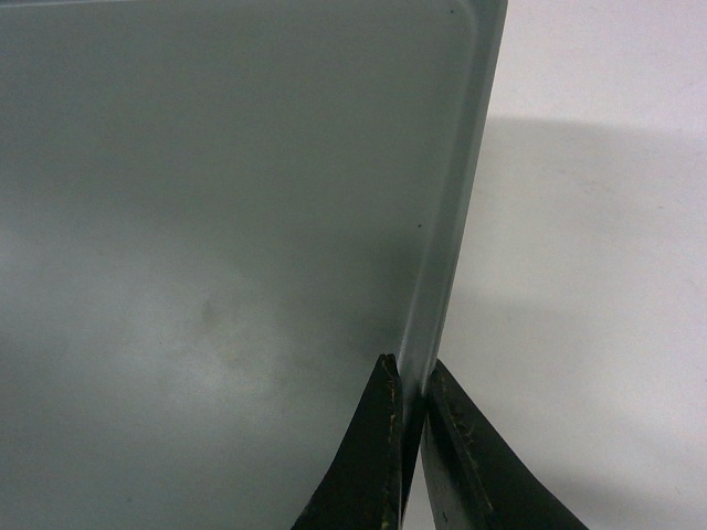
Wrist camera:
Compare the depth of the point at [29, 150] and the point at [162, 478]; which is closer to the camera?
The point at [162, 478]
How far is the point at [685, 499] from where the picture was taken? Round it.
6 inches
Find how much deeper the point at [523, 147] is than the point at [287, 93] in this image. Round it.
3 inches
